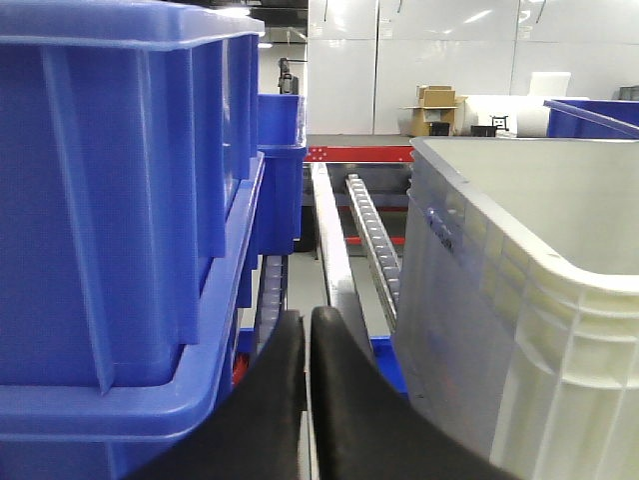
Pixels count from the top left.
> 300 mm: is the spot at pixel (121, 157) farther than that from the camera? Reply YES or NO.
NO.
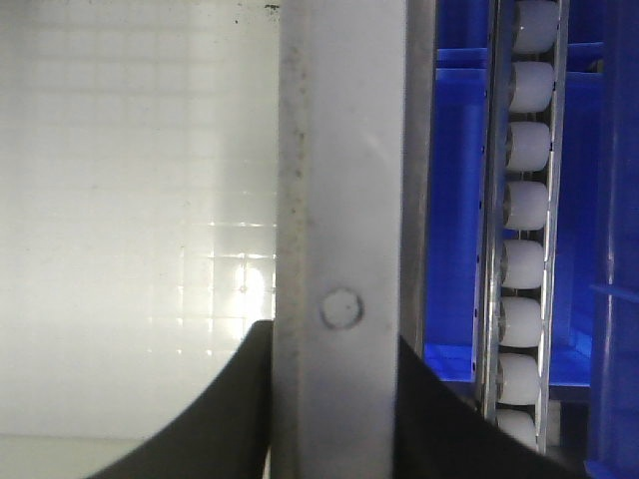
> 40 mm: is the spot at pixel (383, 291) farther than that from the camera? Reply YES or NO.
YES.
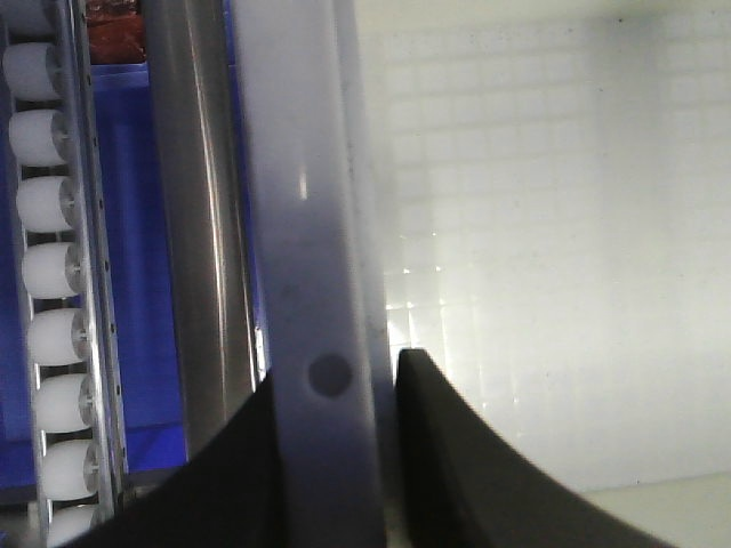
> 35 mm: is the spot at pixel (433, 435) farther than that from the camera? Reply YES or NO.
YES.
